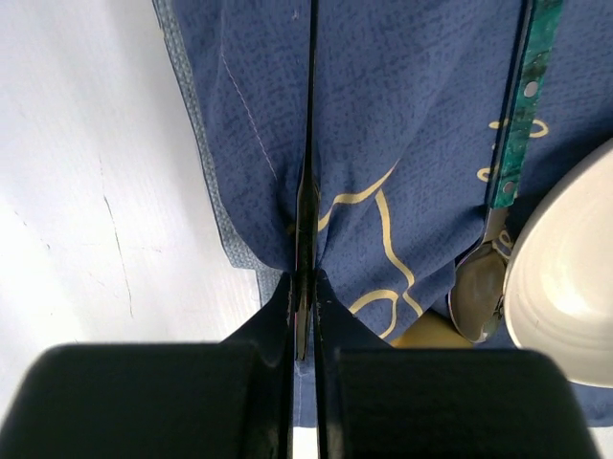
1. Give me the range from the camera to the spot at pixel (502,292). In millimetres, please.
around 212 mm
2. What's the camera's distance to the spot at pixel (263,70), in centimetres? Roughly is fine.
around 14 cm
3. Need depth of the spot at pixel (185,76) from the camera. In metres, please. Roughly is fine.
around 0.15 m
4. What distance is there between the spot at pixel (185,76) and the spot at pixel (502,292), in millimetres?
around 198 mm
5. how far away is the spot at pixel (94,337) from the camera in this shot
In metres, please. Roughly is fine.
around 0.28 m
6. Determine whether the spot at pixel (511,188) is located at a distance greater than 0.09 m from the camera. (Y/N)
Y
